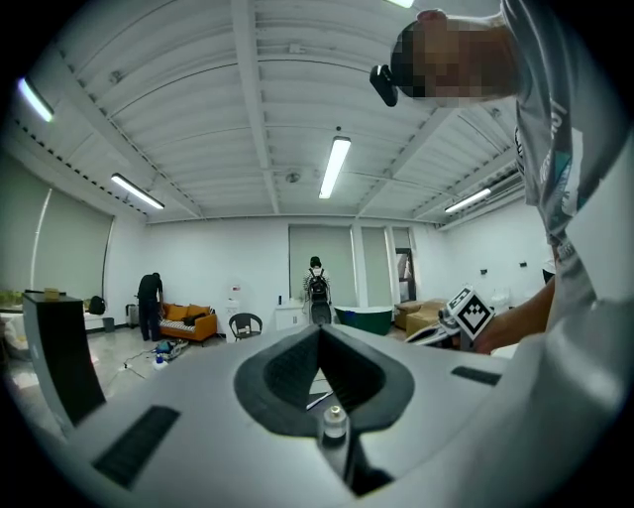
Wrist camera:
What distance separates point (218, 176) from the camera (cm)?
Looks like 197.8 centimeters.

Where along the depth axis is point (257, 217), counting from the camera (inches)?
129.0 inches or so.

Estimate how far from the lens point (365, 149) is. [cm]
Estimated at 171.6 centimeters.

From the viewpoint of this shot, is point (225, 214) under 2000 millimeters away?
No

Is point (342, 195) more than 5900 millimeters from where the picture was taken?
No

